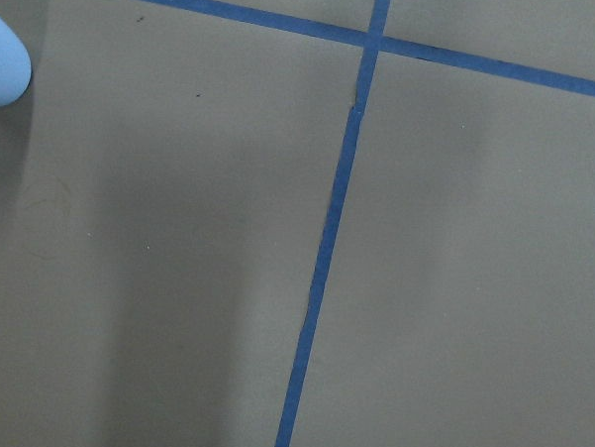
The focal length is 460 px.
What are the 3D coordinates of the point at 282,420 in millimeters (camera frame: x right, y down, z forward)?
(-11, 142, 329)

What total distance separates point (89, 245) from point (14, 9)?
17.1cm

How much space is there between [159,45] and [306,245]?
0.560ft

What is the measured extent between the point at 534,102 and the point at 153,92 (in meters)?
0.260

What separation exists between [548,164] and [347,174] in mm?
137

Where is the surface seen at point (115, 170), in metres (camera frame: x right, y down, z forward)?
(-0.127, -0.037, 0.319)

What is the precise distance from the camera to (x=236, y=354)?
0.326m

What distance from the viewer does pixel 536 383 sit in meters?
0.325

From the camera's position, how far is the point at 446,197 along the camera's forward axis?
1.039ft

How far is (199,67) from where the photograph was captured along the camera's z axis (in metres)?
0.313

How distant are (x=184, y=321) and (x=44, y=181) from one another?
13.9 centimetres

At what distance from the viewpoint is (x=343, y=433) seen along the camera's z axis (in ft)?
1.079

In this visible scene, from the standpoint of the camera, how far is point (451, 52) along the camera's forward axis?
0.310 metres

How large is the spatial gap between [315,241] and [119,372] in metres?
0.170

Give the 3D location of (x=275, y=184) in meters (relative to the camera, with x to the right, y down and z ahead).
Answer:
(-0.015, -0.027, 0.318)

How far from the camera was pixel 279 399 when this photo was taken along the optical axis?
32.8 cm

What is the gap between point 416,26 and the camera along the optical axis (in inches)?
12.19

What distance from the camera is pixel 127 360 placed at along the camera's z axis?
328 mm
